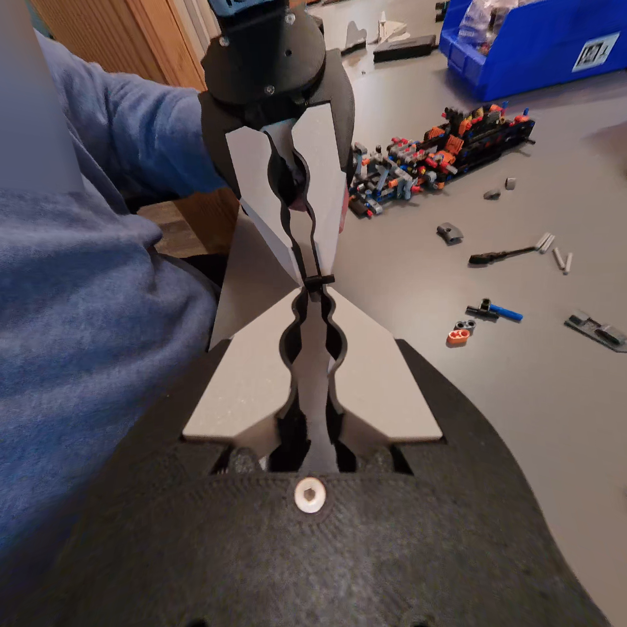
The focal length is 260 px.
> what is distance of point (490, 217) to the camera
282 mm
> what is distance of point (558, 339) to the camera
200 mm
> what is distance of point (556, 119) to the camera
354 mm
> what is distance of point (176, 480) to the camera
55 mm
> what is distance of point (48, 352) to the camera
155 mm
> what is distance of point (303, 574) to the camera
40 mm
